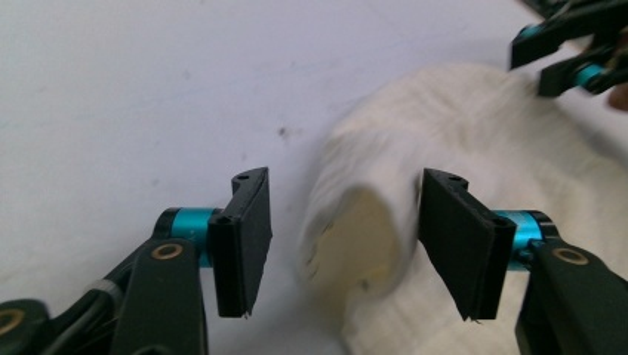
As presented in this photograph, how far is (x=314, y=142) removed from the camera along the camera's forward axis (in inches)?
6.71

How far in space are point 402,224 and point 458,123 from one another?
0.409 feet

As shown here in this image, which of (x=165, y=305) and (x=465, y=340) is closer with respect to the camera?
(x=165, y=305)

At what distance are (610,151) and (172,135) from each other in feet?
1.239

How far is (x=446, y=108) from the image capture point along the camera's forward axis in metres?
0.195

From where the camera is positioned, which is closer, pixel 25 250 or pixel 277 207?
pixel 25 250

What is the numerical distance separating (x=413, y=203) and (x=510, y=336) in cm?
8.4

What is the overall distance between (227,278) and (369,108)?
127 mm

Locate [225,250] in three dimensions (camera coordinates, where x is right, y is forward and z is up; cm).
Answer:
(-2.0, 7.1, -1.6)

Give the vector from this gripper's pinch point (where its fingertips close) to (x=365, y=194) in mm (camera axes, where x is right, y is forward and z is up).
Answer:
(6, -17, 2)

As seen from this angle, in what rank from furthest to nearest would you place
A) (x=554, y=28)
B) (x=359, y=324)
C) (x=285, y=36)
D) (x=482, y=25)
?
(x=482, y=25)
(x=554, y=28)
(x=285, y=36)
(x=359, y=324)

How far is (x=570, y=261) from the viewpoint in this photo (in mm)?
62

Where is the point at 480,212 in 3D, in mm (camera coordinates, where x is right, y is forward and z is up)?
(39, 76, -8)

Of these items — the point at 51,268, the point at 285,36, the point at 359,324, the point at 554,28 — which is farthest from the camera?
the point at 554,28

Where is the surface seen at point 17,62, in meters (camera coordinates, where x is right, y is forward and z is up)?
(-0.126, 0.135, 0.049)

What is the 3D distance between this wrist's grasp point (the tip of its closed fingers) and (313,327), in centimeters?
4.9

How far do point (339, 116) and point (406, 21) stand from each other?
172 mm

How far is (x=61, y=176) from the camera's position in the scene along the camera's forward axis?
0.116 meters

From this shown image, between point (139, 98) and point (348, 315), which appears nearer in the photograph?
point (348, 315)

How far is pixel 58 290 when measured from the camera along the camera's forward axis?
3.84 inches

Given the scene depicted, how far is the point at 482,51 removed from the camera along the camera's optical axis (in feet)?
1.069

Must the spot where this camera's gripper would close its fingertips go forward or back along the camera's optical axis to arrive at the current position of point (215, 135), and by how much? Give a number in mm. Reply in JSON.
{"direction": "forward", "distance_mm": 37}

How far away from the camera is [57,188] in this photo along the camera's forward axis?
114 mm

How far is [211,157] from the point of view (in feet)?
0.469

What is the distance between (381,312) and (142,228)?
0.091m

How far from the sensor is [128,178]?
0.125 meters

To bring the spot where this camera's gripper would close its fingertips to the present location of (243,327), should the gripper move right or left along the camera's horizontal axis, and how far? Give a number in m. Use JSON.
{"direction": "left", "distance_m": 0.034}
